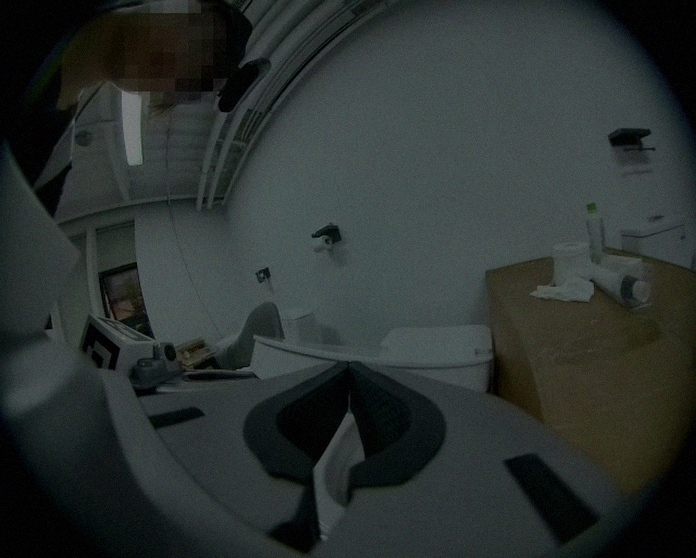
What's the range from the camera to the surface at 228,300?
~2.18 meters
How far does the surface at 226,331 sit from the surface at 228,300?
~0.48 meters
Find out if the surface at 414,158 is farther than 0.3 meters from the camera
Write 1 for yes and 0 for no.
1
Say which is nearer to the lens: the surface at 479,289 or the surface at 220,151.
the surface at 479,289
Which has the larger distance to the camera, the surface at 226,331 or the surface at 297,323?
the surface at 226,331
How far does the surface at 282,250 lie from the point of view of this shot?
~1.43 meters
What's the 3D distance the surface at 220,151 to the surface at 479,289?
~2.68 meters
